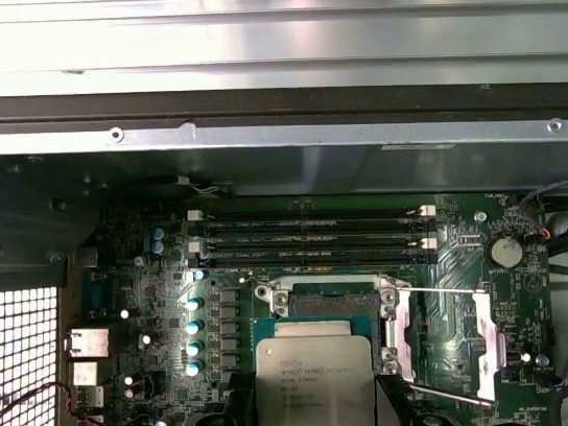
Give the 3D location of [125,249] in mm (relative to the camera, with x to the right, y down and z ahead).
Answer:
(-107, 24, 279)

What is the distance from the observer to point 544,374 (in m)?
0.26

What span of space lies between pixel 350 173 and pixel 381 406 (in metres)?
0.12

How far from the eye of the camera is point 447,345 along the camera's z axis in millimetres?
263

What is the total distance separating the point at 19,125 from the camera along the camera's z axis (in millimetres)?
134

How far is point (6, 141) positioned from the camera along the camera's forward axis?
0.13m

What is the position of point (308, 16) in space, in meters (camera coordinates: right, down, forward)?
(0.019, -0.147, 0.314)

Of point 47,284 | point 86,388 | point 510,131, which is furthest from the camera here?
point 86,388

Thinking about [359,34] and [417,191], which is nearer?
[417,191]

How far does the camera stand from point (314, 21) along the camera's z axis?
31.3cm

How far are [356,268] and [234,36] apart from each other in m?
0.20

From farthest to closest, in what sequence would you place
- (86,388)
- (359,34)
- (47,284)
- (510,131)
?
(359,34) → (86,388) → (47,284) → (510,131)

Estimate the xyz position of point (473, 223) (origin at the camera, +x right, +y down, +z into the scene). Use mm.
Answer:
(126, 7, 272)

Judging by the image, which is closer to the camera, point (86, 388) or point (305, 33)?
point (86, 388)

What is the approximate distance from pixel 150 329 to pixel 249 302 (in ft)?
0.22

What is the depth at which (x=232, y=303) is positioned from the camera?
0.27 meters

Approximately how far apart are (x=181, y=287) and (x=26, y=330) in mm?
91

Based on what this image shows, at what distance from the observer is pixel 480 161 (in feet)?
0.62

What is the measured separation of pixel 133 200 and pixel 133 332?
0.09 metres

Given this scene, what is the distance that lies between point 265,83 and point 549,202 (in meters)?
0.22

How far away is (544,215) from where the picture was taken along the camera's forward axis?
270 millimetres

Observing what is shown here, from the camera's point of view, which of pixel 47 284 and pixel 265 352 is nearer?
pixel 265 352

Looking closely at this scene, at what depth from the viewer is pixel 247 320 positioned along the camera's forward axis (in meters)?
0.27
